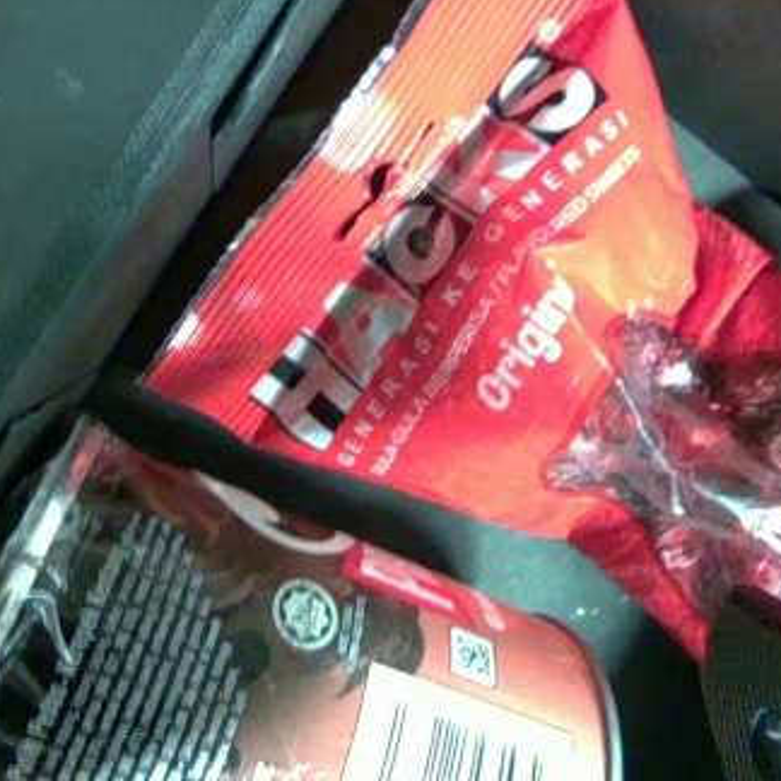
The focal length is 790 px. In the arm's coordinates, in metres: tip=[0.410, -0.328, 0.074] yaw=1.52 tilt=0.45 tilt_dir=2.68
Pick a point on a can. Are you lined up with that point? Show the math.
Can: pixel (230, 647)
Spot straight below the gripper: (303, 561)
Error right in the picture ≈ -0.012 m
Error up in the picture ≈ -0.009 m
Picture right, in the arm's axes = (cos(yaw), sin(yaw)) = (cos(1.52), sin(1.52)) = (0.051, 0.999)
Picture up, in the arm's axes = (-sin(yaw), cos(yaw)) = (-0.999, 0.051)
Move = error right * picture right + error up * picture up = -0.012 * (0.051, 0.999) + (-0.009) * (-0.999, 0.051) = (0.008, -0.012) m
New position = tip + move = (0.410, -0.328) + (0.008, -0.012) = (0.418, -0.340) m
Distance to move = sqrt(0.008^2 + (-0.012)^2) = 0.014 m
Lined up (within 0.02 m)? 0.014 < 0.02, so yes
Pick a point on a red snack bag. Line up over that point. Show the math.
Red snack bag: pixel (476, 227)
Spot straight below the gripper: (303, 561)
Error right in the picture ≈ 0.033 m
Error up in the picture ≈ 0.053 m
Picture right, in the arm's axes = (cos(yaw), sin(yaw)) = (cos(1.52), sin(1.52)) = (0.051, 0.999)
Picture up, in the arm's axes = (-sin(yaw), cos(yaw)) = (-0.999, 0.051)
Move = error right * picture right + error up * picture up = 0.033 * (0.051, 0.999) + 0.053 * (-0.999, 0.051) = (-0.051, 0.036) m
New position = tip + move = (0.410, -0.328) + (-0.051, 0.036) = (0.359, -0.292) m
Distance to move = sqrt((-0.051)^2 + 0.036^2) = 0.062 m
Lined up before moving (within 0.02 m)? 0.062 >= 0.02, so no
